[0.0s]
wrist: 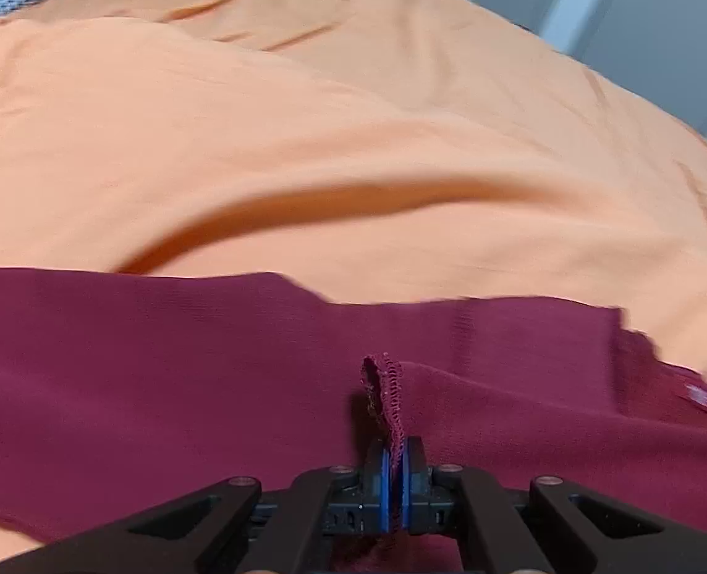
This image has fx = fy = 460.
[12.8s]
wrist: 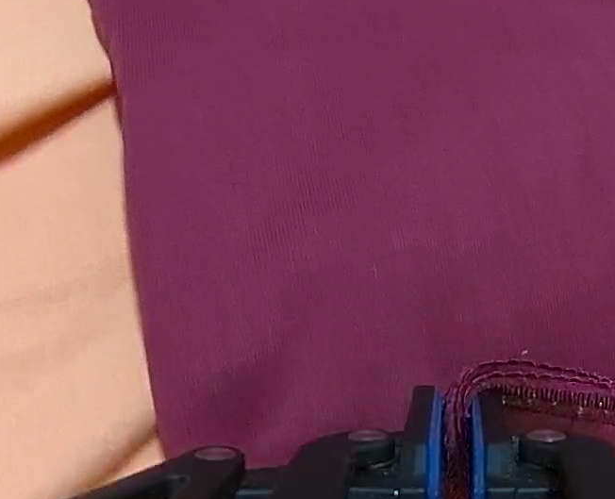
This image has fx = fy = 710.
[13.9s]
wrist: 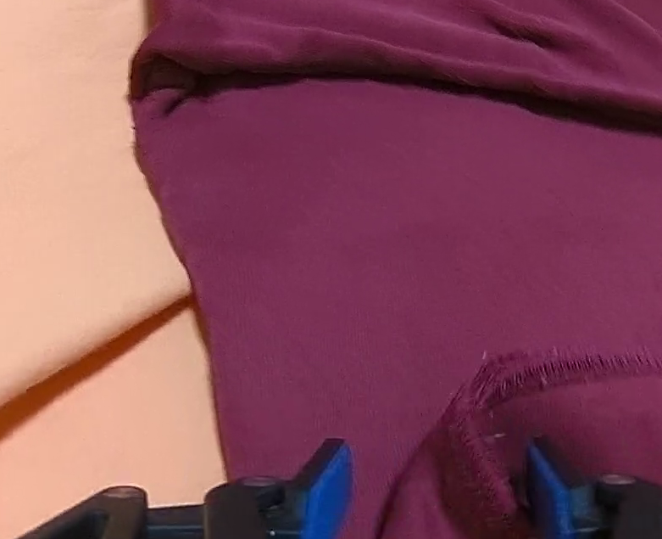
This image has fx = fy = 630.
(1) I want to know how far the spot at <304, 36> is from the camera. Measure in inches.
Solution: 9.7
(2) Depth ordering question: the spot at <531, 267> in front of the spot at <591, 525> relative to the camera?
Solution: No.
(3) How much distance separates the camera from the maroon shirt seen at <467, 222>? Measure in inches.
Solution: 9.2
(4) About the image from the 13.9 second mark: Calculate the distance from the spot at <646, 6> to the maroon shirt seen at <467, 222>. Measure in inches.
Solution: 10.9
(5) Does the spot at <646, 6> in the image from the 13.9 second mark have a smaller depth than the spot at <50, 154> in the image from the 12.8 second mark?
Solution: No.
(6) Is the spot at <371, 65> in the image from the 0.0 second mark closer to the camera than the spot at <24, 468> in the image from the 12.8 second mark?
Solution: No.
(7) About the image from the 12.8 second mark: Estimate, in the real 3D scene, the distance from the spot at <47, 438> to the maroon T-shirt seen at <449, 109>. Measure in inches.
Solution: 6.5
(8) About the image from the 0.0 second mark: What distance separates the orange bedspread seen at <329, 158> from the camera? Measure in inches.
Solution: 10.6
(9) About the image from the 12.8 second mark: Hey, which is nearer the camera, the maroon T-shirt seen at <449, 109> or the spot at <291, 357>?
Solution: spot at <291, 357>
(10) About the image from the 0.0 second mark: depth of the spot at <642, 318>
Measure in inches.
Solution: 10.3
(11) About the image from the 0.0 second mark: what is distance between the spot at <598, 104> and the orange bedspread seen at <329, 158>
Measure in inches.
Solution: 32.0
